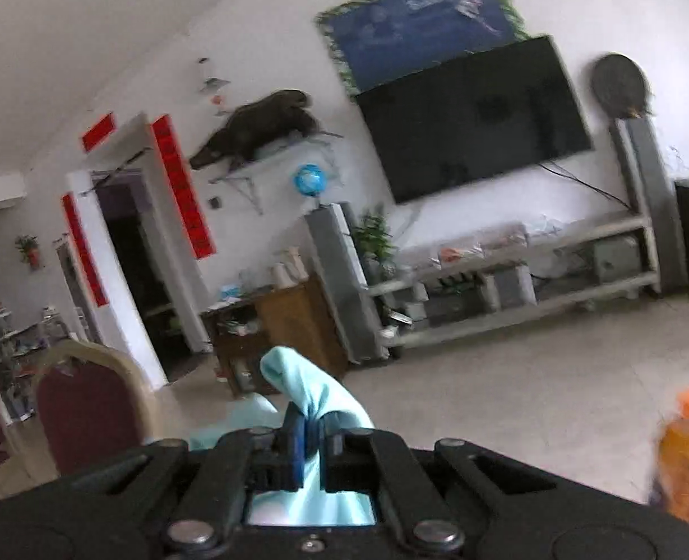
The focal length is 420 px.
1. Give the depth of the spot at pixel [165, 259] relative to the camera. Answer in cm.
331.7 centimetres
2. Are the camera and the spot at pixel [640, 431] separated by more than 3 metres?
No
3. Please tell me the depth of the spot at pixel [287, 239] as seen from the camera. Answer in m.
2.518 metres
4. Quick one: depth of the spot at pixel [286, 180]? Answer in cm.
243.8 centimetres
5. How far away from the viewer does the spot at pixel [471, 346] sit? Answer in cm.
220.4 centimetres
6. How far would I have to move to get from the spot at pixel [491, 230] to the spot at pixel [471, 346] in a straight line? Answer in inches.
25.1 inches
